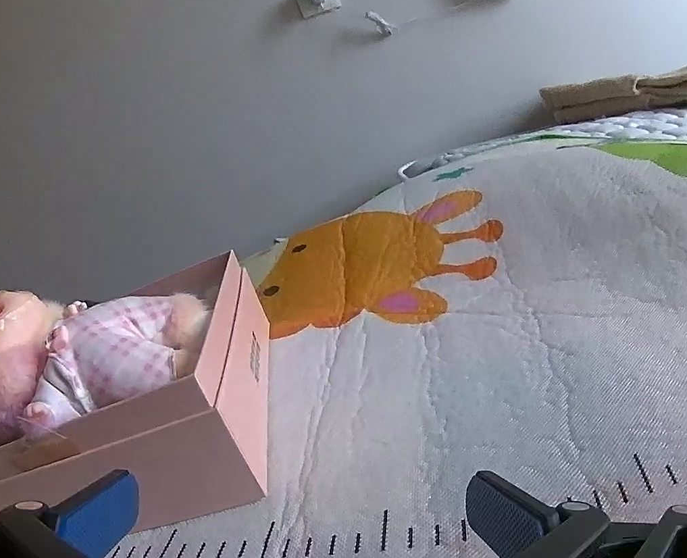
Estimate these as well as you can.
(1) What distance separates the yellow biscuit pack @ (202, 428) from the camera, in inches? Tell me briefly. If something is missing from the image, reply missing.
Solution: missing
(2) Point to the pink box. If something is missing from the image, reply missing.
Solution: (132, 440)
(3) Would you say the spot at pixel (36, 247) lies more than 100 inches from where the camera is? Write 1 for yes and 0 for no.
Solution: 0
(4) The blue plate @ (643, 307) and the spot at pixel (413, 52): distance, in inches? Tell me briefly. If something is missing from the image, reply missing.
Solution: missing
